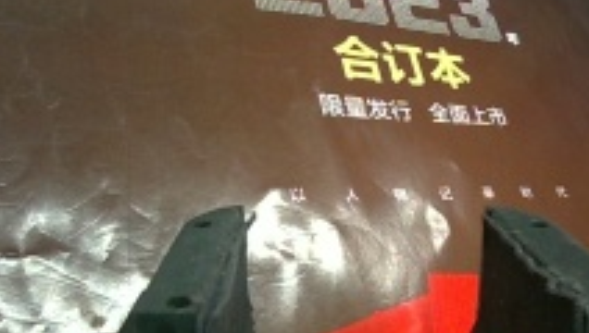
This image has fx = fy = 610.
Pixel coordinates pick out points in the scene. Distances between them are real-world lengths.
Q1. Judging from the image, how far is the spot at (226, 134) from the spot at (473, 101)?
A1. 7.3 cm

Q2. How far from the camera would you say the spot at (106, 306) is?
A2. 10.1 cm

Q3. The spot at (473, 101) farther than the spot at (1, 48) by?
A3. 4.6 cm

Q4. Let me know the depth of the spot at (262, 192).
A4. 12.4 cm

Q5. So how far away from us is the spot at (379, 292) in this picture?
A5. 12.3 cm

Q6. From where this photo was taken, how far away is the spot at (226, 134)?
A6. 12.8 cm

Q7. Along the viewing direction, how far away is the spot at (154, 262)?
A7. 10.9 cm

